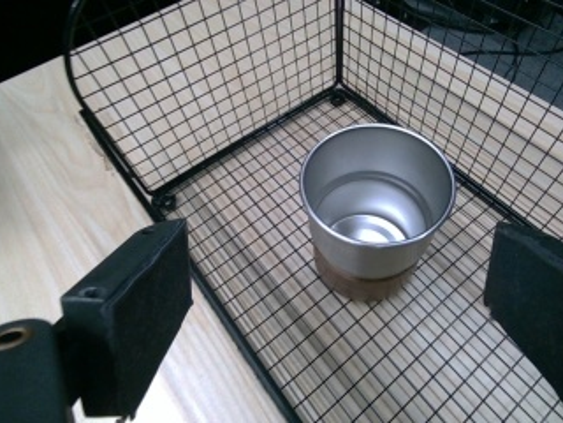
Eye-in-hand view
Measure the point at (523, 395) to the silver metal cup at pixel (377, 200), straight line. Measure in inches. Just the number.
6
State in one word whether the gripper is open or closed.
Open
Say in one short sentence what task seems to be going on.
The gripper seems to be either picking up a metal cup from a wire basket or placing it there.
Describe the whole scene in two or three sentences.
A shiny silver cup with a brownish lower part stands upright in a black wire mesh basket. The basket rests on a light wood-grain surface, and dark gripper jaws show at the left and right edges. Some dark cables are visible in the background at the top right.
